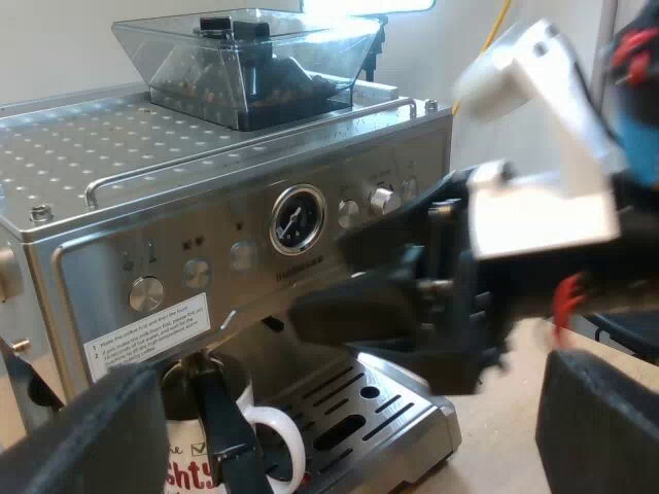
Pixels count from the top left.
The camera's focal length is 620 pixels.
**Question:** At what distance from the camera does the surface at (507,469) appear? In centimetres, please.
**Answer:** 57.3 centimetres

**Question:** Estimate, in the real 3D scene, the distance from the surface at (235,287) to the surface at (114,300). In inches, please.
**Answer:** 2.9 inches

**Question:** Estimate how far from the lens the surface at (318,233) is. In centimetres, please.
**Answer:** 40.0 centimetres

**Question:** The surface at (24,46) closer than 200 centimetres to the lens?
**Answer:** Yes

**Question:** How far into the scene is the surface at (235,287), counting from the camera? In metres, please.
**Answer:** 0.364 metres

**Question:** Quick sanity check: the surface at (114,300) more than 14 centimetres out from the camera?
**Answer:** Yes

